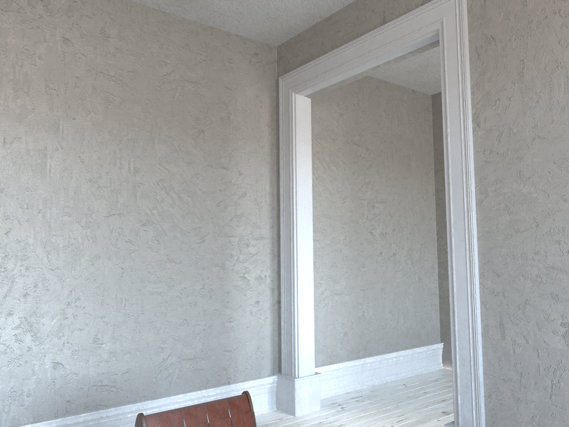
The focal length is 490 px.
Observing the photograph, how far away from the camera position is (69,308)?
335cm

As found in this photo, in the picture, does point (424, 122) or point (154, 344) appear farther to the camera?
point (424, 122)

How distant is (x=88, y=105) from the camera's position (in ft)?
11.6

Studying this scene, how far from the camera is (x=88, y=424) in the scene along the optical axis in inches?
131

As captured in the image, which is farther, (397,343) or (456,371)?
(397,343)

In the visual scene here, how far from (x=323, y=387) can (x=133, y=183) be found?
101 inches

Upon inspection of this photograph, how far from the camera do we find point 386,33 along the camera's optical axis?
3.52m

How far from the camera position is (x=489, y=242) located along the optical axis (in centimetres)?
285

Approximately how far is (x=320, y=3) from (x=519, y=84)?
1807 millimetres

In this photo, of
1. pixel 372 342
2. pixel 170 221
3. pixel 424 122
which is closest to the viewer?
pixel 170 221

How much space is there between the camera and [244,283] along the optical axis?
423 centimetres

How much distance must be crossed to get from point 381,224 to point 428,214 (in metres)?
0.84

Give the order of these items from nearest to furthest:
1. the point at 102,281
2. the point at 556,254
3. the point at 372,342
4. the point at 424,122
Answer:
1. the point at 556,254
2. the point at 102,281
3. the point at 372,342
4. the point at 424,122

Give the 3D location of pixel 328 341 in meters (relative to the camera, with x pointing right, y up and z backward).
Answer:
(0.22, -1.24, -4.77)

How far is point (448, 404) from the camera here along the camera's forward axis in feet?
14.4

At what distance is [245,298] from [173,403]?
3.27 ft

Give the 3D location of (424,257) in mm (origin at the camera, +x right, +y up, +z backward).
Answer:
(1392, -512, -5782)

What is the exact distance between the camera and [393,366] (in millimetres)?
5287

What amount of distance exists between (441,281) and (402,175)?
1359 mm

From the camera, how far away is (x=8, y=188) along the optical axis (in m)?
3.18

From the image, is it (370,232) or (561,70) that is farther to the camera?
(370,232)

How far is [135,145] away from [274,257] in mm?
1533

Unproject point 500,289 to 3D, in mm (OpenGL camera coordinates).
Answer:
(1102, -431, -2779)
